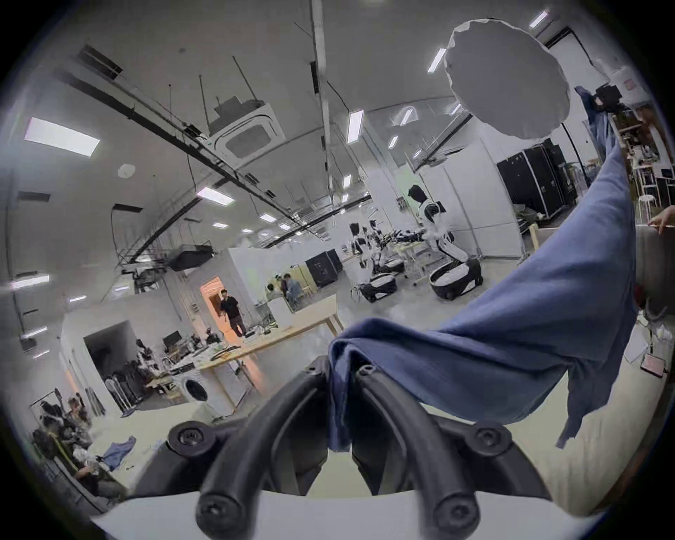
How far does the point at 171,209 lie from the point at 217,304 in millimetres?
3850

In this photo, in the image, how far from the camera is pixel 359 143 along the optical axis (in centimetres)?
536.0

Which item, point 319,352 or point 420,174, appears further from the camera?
point 420,174

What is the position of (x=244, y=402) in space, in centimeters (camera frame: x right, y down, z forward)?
(-123.7, 175.9, 209.0)

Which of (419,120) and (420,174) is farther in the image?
(419,120)

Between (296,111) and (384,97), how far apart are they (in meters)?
2.904

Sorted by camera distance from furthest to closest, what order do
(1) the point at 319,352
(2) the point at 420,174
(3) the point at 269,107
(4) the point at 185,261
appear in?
(4) the point at 185,261, (2) the point at 420,174, (1) the point at 319,352, (3) the point at 269,107

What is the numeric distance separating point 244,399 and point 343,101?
7.142 meters

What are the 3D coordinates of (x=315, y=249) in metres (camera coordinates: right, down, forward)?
(-0.950, -0.888, 8.514)

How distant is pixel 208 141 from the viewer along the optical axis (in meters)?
1.906

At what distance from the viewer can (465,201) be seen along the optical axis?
2723 millimetres

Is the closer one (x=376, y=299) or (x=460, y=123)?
(x=376, y=299)

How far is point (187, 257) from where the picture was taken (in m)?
5.271

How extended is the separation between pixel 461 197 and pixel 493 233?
0.810 metres

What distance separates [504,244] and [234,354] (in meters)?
3.783

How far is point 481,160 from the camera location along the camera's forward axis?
6.492ft

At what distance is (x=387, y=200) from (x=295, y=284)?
3.984 metres

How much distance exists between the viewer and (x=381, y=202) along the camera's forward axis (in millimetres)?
5577

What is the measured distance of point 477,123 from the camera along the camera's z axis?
4766 millimetres

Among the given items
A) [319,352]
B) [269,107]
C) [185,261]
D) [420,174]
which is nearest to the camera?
[269,107]

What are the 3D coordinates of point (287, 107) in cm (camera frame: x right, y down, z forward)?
(-128.6, -415.8, 386.4)

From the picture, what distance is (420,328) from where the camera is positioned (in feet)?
7.095

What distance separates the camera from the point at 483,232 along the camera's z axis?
262.7cm
